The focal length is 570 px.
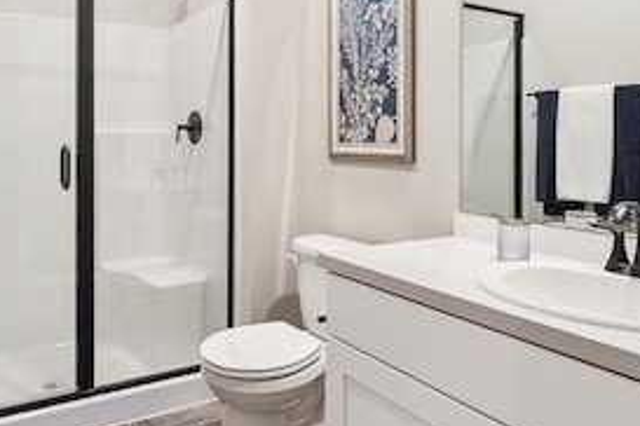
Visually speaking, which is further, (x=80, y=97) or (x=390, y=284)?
(x=80, y=97)

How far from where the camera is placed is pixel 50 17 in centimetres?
203

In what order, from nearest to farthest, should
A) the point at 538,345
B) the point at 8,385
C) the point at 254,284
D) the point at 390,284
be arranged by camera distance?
the point at 538,345, the point at 390,284, the point at 8,385, the point at 254,284

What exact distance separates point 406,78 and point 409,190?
39 centimetres

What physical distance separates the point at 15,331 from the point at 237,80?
136cm

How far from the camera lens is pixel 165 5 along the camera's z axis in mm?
2327

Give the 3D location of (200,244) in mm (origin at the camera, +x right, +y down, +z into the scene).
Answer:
(-556, 129, 2517)

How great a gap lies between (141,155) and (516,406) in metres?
1.76

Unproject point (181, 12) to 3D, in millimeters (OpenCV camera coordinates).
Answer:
(-625, -892, 2367)

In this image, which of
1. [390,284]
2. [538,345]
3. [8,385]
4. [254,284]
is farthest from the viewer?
[254,284]

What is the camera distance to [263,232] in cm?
250

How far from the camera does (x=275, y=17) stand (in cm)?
237

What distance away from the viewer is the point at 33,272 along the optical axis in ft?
7.03

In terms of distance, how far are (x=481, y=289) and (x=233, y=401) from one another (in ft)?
2.99

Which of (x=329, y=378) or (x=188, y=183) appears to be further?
(x=188, y=183)

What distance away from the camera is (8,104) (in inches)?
78.7

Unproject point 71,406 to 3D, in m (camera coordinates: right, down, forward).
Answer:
(-0.95, 0.72, 2.12)

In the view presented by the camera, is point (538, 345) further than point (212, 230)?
No

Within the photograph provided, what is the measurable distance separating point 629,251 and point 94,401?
1849 mm

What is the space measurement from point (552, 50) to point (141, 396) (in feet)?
6.26

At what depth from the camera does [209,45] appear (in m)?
2.42

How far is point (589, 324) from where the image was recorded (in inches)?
41.3

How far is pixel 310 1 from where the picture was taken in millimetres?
2423
